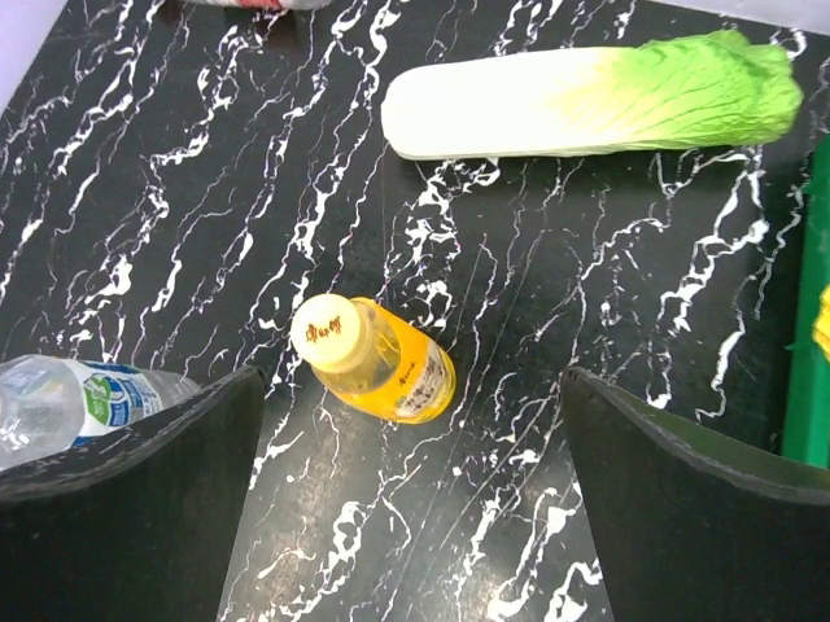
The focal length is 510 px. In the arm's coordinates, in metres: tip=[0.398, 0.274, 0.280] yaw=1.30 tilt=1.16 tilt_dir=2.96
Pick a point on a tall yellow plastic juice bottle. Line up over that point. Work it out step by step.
Tall yellow plastic juice bottle: at (376, 362)
Where the gripper would land: (479, 431)
Offset right in the image ≈ -0.029 m
Offset up in the image ≈ 0.020 m
Image right, in the arm's axes = (cos(yaw), sin(yaw)) = (cos(1.30), sin(1.30)) = (0.267, 0.964)
Image up, in the arm's axes = (-sin(yaw), cos(yaw)) = (-0.964, 0.267)
Move = offset right × image right + offset up × image up = -0.029 × (0.267, 0.964) + 0.020 × (-0.964, 0.267) = (-0.027, -0.023) m
Goal = tip + move = (0.398, 0.274) + (-0.027, -0.023) = (0.371, 0.251) m
Length of the move = √((-0.027)² + (-0.023)²) = 0.035 m
Lined up already (within 0.02 m)? 0.035 ≥ 0.02, so no
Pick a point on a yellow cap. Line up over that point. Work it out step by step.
Yellow cap: at (330, 333)
Where the gripper would land: (479, 431)
Offset right in the image ≈ -0.042 m
Offset up in the image ≈ 0.027 m
Image right, in the arm's axes = (cos(yaw), sin(yaw)) = (cos(1.30), sin(1.30)) = (0.267, 0.964)
Image up, in the arm's axes = (-sin(yaw), cos(yaw)) = (-0.964, 0.267)
Move = offset right × image right + offset up × image up = -0.042 × (0.267, 0.964) + 0.027 × (-0.964, 0.267) = (-0.037, -0.033) m
Goal = tip + move = (0.398, 0.274) + (-0.037, -0.033) = (0.361, 0.241) m
Length of the move = √((-0.037)² + (-0.033)²) = 0.050 m
Lined up already (within 0.02 m)? 0.050 ≥ 0.02, so no
